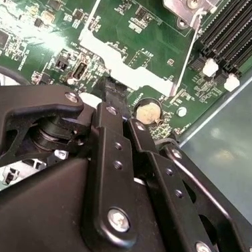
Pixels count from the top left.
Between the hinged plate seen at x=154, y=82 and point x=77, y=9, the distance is 7.2 cm.
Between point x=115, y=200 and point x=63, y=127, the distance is 5.2 cm.
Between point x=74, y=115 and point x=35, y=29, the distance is 9.5 cm.
